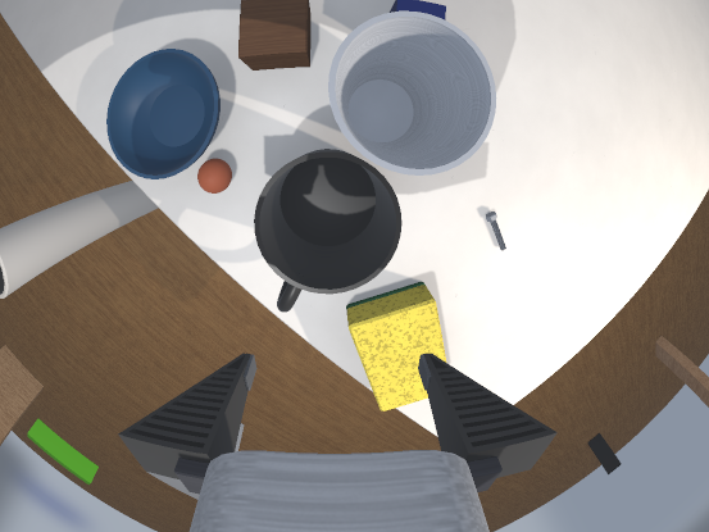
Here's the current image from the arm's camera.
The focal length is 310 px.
Less than 50 cm from the camera: is that where the spot at (140, 267) is? Return a boolean. Answer: False
Along the optical axis, what's the offset from the cube at (275, 32) to the sponge at (396, 341) in centimeters? Answer: Around 10.3 cm.
Camera distance of the mug at (326, 224) in centimeters? Answer: Around 24.7 cm.
